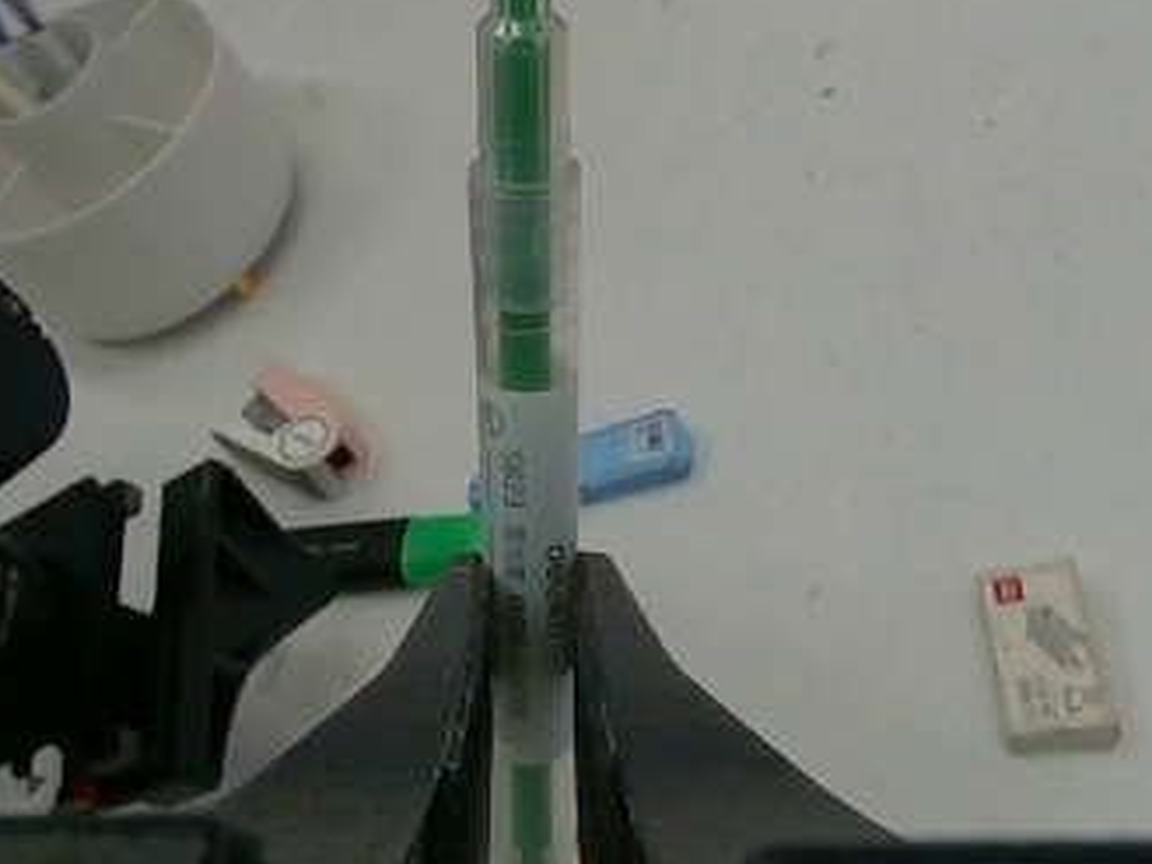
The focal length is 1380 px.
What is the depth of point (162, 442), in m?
0.600
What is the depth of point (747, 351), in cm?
52.4
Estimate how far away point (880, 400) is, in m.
0.494
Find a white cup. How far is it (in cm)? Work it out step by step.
Location: (117, 169)
Edges: (0, 57), (246, 275)
Apparent size = sqrt((246 - 0)^2 + (275 - 57)^2) = 329 px
Actual size: about 14.0 cm
Distance = focal length * actual size / apparent size = 1380 * 14.0 / 329 = 58.7 cm
